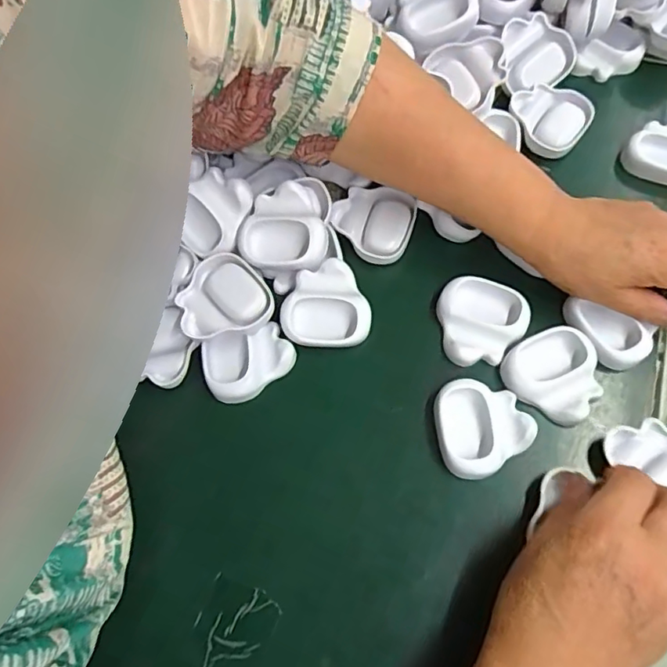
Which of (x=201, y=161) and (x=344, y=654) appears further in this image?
(x=201, y=161)

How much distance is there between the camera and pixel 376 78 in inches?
12.84

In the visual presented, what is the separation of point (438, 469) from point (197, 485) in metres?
0.155

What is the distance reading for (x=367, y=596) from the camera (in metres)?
0.321

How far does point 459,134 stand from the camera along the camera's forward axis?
0.334 m

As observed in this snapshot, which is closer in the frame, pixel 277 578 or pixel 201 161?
pixel 277 578

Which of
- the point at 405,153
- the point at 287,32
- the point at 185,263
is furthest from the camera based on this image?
the point at 185,263

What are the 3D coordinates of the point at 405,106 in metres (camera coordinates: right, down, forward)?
(0.044, -0.138, 0.329)

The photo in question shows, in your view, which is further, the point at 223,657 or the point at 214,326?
the point at 214,326

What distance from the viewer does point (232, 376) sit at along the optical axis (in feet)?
1.210

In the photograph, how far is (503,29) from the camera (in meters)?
0.446

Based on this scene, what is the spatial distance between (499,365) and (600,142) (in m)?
0.262

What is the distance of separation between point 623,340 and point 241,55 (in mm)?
303

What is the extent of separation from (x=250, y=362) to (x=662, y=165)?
0.347 m

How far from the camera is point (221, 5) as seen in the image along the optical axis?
0.285 meters

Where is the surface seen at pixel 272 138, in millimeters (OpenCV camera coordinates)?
(-41, -130, 362)

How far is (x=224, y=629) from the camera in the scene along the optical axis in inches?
12.49

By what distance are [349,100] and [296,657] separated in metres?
0.330

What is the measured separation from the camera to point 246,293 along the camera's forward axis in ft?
1.215

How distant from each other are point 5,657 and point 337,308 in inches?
10.14

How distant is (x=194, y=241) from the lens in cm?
39.4

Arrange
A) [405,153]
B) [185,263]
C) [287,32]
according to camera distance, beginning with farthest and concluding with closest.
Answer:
[185,263] > [405,153] > [287,32]

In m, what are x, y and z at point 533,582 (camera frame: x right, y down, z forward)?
(0.101, 0.125, 0.272)
